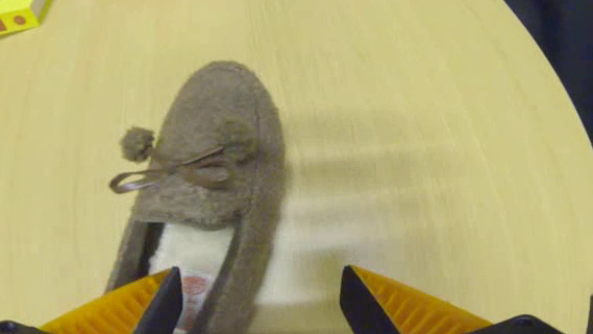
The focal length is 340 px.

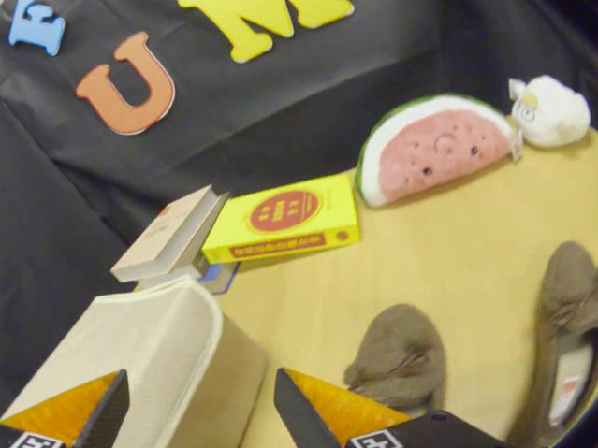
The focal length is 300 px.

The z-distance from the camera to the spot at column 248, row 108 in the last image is 73.6 cm.
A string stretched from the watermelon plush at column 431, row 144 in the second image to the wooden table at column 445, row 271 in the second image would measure 22.5 cm.
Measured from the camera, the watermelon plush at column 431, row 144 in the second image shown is 42.8 cm away.
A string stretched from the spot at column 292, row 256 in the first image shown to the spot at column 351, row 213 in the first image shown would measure 5.6 cm.
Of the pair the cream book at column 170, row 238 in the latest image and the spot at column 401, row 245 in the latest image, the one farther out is the cream book at column 170, row 238 in the latest image.
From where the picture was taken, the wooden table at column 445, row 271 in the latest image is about 33.4 cm away.
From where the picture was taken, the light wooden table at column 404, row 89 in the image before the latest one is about 28.4 cm away.
